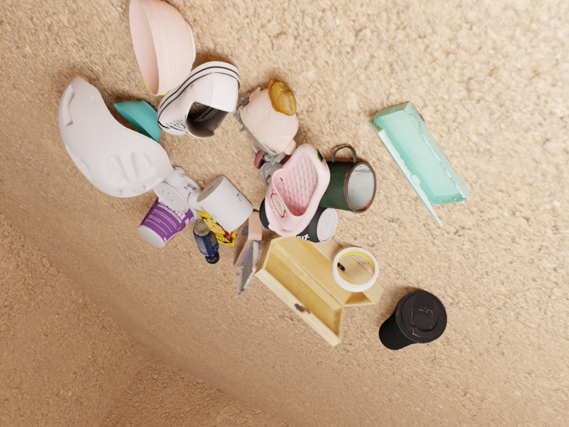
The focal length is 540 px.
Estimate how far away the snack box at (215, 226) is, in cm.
139.2
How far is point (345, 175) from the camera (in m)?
0.878
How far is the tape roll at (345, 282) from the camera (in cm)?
111.2
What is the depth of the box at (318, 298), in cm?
121.2
